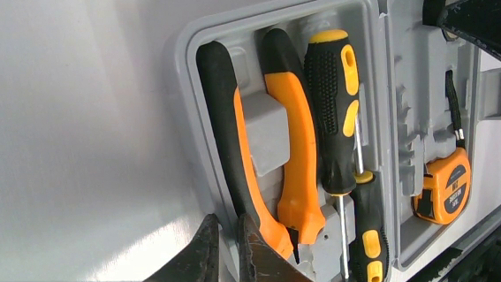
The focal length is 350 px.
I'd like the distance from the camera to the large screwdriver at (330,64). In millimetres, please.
151 millimeters
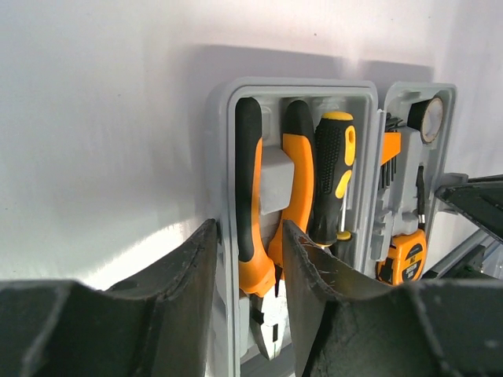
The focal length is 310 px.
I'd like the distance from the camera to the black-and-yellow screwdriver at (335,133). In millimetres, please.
169 millimeters
